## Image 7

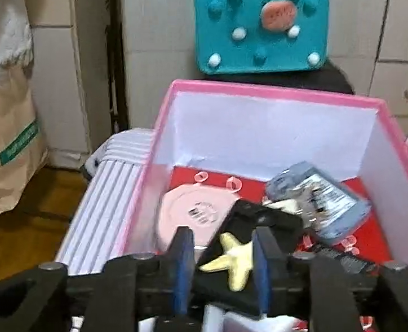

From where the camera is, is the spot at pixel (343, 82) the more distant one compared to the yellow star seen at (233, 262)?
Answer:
yep
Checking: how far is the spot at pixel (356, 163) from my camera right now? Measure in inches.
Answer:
17.1 inches
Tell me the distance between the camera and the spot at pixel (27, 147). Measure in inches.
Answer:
45.2 inches
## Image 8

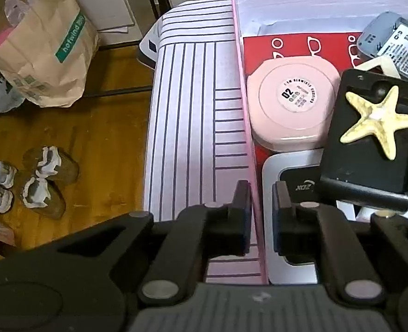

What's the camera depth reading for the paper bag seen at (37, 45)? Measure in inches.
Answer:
33.6 inches
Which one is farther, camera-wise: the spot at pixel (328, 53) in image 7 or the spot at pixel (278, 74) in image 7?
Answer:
the spot at pixel (328, 53) in image 7
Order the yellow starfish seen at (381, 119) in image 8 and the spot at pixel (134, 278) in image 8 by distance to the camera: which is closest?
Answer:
the spot at pixel (134, 278) in image 8
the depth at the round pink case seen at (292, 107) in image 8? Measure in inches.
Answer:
9.5 inches
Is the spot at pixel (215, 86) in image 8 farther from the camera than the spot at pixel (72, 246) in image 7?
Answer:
nope
